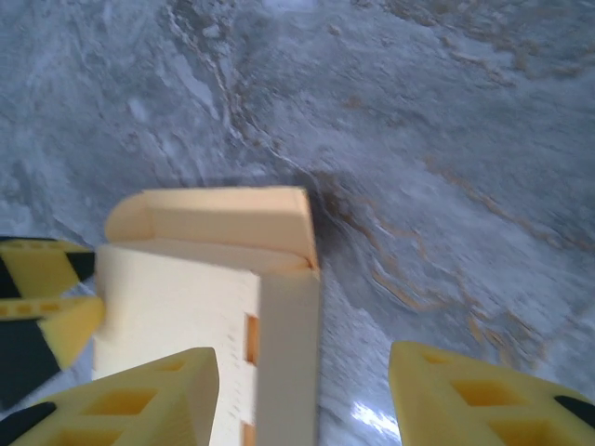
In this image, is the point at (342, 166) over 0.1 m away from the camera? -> yes
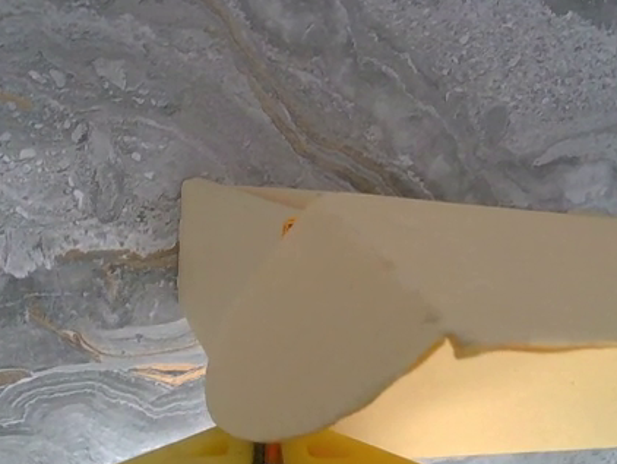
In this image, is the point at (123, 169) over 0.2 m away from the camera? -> no
